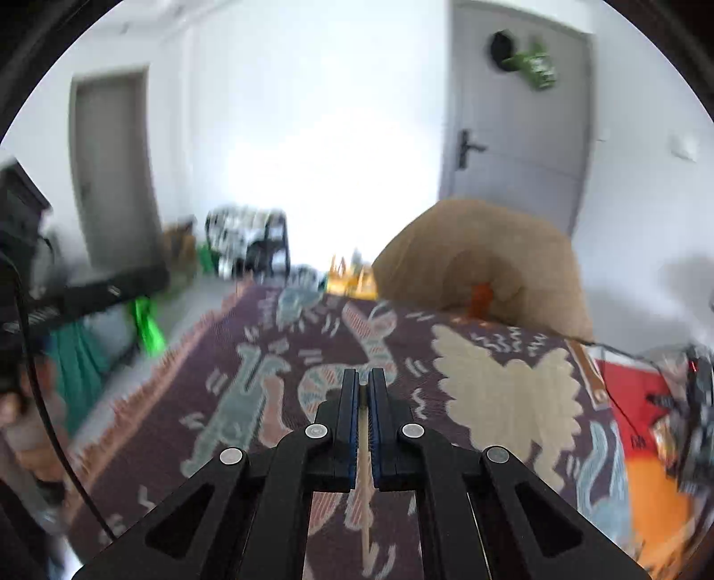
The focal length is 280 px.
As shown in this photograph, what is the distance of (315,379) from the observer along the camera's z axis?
34.6 cm

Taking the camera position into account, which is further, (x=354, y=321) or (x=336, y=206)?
(x=336, y=206)

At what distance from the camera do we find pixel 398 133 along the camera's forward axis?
128.2 cm

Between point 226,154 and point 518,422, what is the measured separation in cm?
215.9

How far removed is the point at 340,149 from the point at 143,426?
159.8 centimetres

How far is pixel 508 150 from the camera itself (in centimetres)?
114.9

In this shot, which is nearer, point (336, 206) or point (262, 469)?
point (262, 469)

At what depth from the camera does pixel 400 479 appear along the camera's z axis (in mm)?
66

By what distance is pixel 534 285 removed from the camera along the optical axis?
518 mm

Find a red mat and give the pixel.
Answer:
(634, 402)

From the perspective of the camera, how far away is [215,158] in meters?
1.631

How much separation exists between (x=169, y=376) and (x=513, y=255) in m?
0.706

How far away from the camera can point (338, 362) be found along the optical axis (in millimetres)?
374

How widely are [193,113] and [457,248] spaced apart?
2198mm

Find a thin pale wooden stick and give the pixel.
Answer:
[364,485]

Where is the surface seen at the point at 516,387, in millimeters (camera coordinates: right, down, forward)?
(218, 113, 333)

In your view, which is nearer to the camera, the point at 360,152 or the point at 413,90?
the point at 413,90

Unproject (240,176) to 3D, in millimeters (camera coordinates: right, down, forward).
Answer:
(-869, -936, 1680)

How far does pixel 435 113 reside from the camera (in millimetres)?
1158
